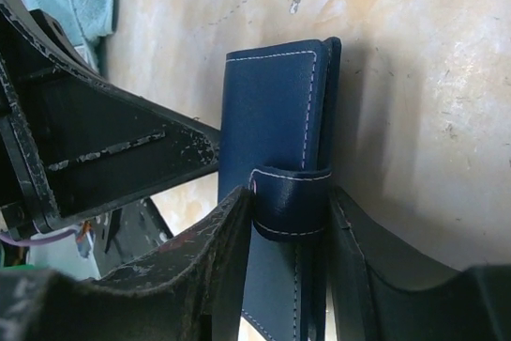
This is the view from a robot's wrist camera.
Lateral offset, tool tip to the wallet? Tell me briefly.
Estimate: 3 mm to the left.
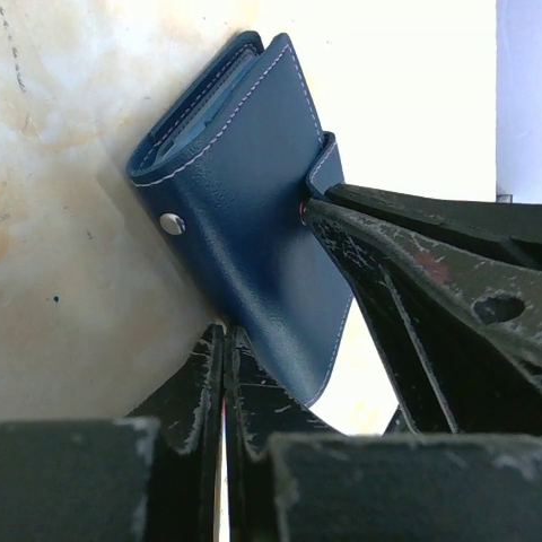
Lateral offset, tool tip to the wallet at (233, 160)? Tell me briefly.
Estimate: 3 mm to the right.
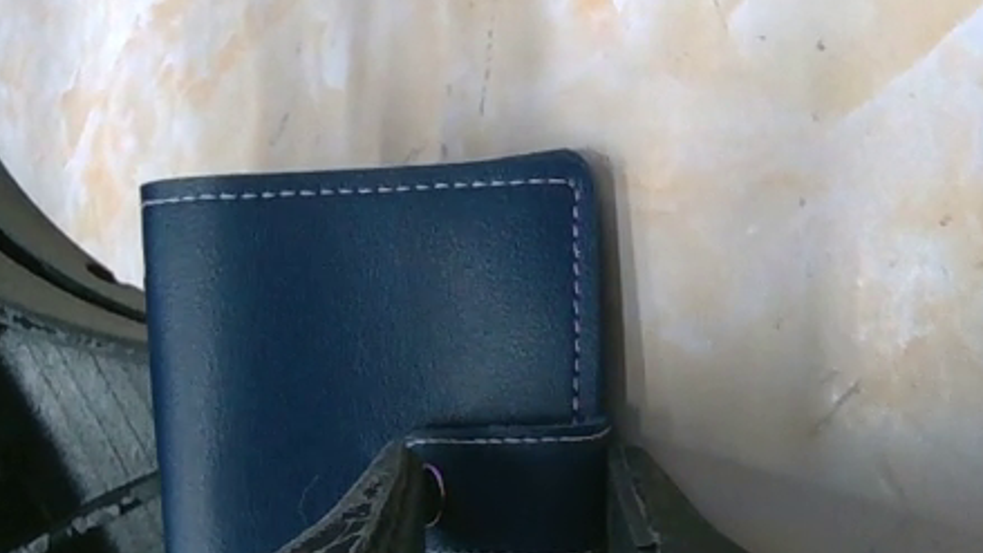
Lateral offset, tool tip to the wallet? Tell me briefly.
Estimate: 24 mm to the left.
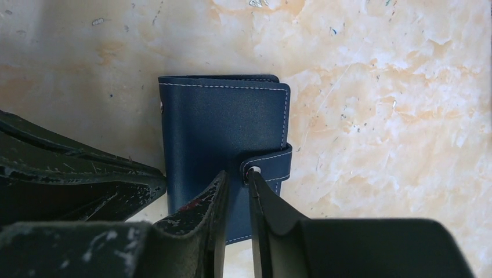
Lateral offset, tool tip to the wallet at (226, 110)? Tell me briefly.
Estimate: 7 mm to the left.
